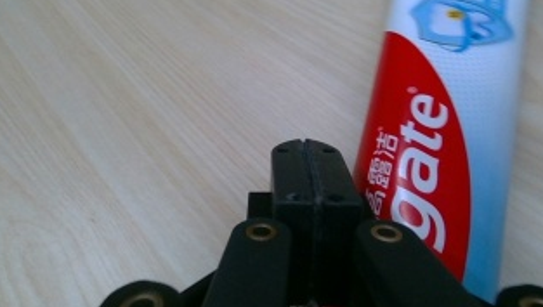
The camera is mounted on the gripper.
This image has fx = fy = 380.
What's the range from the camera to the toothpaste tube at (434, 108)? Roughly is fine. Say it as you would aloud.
one hundred eighteen millimetres
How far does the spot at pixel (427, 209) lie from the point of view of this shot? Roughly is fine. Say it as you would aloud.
one hundred millimetres
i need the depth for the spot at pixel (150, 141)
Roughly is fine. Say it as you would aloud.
one hundred forty-eight millimetres
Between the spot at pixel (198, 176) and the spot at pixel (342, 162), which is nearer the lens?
the spot at pixel (342, 162)
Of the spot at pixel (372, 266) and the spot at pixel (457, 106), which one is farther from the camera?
the spot at pixel (457, 106)
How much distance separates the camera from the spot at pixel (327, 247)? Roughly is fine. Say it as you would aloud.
seventy-seven millimetres
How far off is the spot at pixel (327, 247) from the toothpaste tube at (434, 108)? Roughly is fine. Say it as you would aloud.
sixty-six millimetres
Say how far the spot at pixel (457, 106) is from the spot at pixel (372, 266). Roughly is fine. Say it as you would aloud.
seventy-six millimetres
